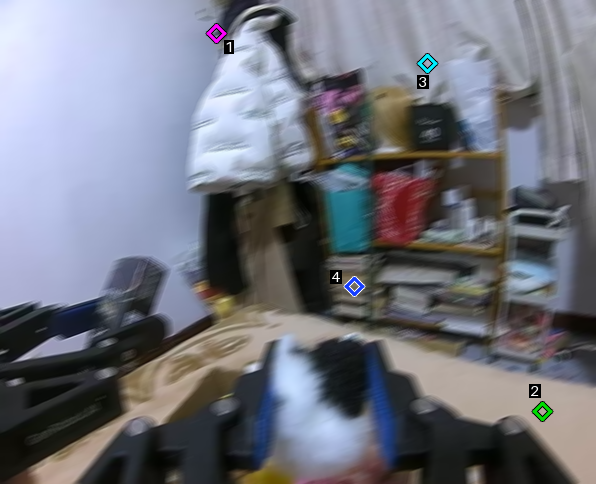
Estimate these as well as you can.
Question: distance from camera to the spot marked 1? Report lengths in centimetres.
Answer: ~119.5 cm

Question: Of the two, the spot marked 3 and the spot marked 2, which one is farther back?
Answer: the spot marked 3

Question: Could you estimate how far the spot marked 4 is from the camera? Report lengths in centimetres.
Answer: ~116.0 cm

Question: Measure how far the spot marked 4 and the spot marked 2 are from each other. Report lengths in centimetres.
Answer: ~91.2 cm

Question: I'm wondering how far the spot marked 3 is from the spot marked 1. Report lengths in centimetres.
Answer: ~101.8 cm

